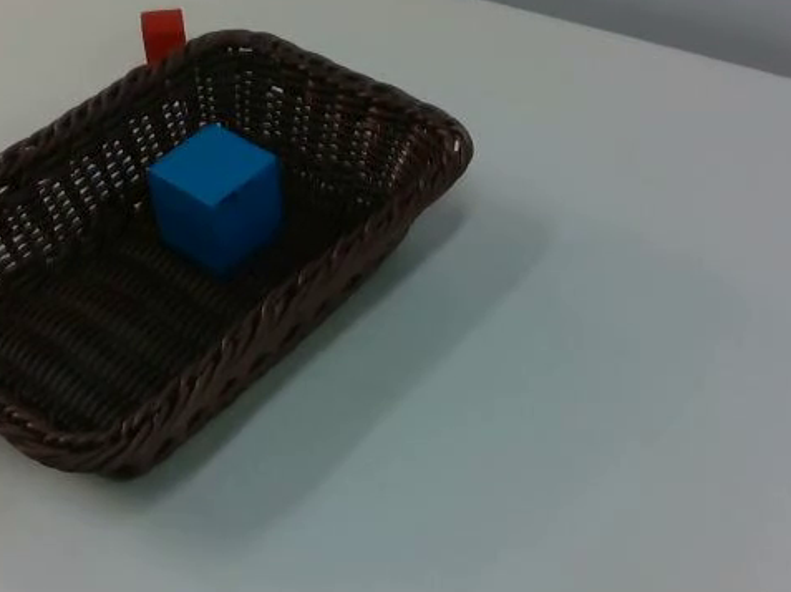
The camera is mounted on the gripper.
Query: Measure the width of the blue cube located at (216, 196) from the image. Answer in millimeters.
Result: 78 mm
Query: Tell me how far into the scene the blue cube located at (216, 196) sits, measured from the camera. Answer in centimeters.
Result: 50.5 cm
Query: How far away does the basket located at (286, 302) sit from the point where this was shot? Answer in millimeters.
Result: 459 mm
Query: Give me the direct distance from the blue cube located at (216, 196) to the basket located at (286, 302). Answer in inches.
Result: 3.2 in
